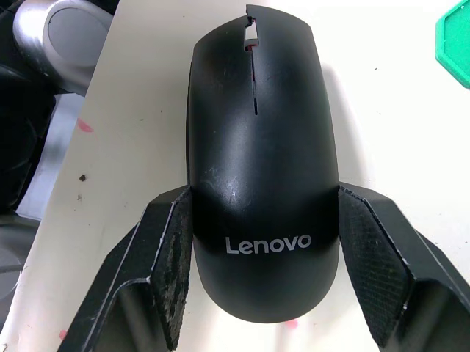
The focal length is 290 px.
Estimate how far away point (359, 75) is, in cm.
13.7
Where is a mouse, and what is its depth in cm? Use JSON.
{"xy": [261, 155], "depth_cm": 8.9}
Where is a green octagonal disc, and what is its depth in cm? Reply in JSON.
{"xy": [452, 27], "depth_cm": 13.5}
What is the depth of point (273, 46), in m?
0.104
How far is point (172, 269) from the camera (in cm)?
6.7
